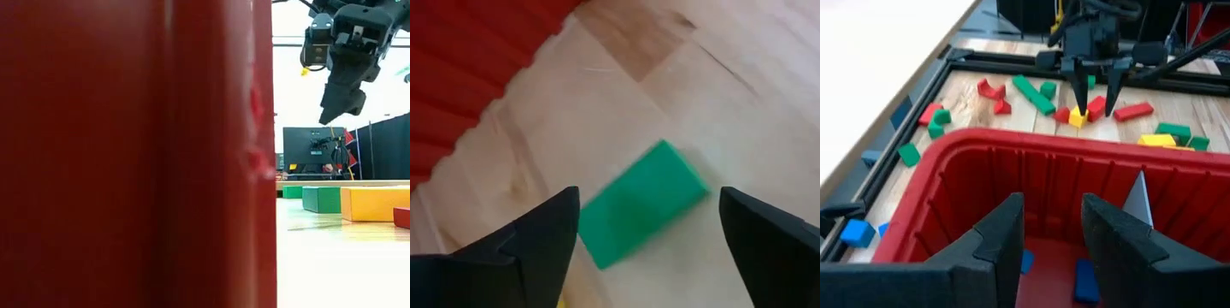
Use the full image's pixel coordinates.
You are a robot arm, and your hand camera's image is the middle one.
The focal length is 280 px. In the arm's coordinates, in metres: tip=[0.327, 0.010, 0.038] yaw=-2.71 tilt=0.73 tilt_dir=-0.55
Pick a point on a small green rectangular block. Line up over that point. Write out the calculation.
Small green rectangular block: at (641, 203)
Where the gripper would land: (669, 203)
Offset right in the picture ~ -0.013 m
Offset up in the picture ~ 0.000 m
Picture right, in the arm's axes = (cos(yaw), sin(yaw)) = (cos(-2.71), sin(-2.71)) = (-0.908, -0.418)
Picture up, in the arm's axes = (-sin(yaw), cos(yaw)) = (0.418, -0.908)
Move = offset right * picture right + offset up * picture up = -0.013 * (-0.908, -0.418) + 0.000 * (0.418, -0.908) = (0.012, 0.005) m
Goal = tip + move = (0.327, 0.010) + (0.012, 0.005) = (0.339, 0.015) m
Length of the move = sqrt(0.012**2 + 0.005**2) = 0.013 m
Lined up before the move (within 0.02 m)? 0.013 < 0.02, so yes
